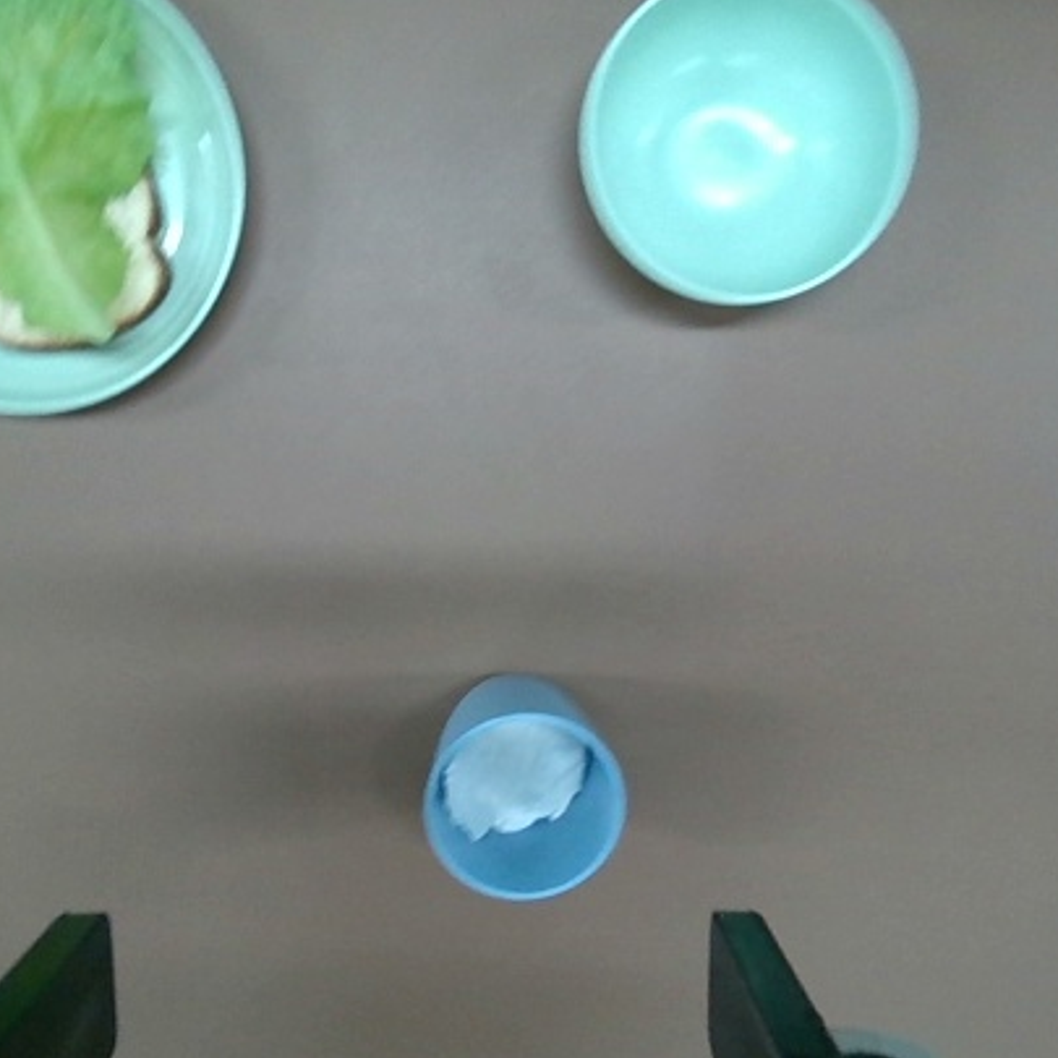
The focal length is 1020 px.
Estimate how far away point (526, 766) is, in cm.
46.1
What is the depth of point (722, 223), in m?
0.456
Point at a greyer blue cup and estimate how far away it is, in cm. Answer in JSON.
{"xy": [542, 860], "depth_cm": 44.2}
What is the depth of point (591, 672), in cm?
49.8
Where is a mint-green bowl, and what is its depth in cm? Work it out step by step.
Pixel: (751, 97)
Endpoints: (581, 131), (918, 131)
Size in the image = 918 − 581 = 337 px
True size ≈ 13.8 cm
Depth = focal length × true size / size in the image = 1020 × 13.8 / 337 = 41.8 cm
